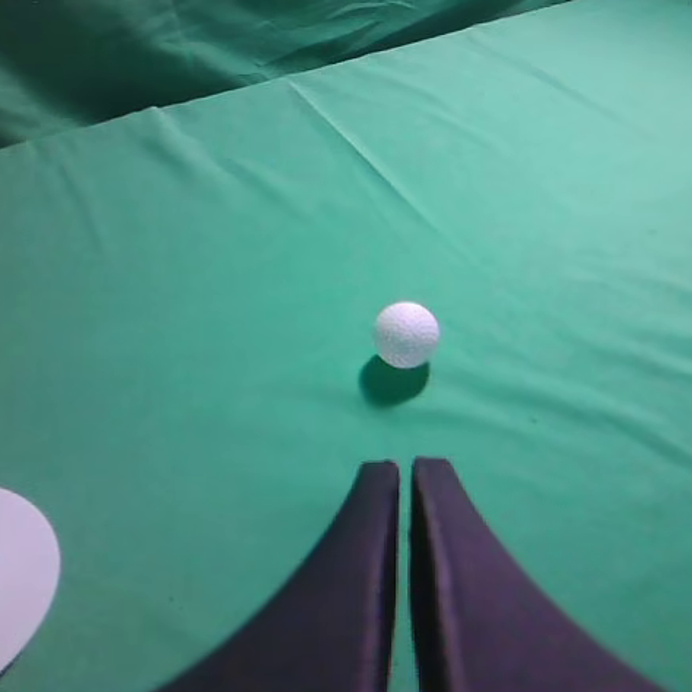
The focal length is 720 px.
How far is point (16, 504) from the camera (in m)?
0.372
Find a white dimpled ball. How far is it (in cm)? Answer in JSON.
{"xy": [406, 327], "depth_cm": 41.2}
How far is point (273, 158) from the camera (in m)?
0.620
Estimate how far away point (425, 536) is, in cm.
9.4
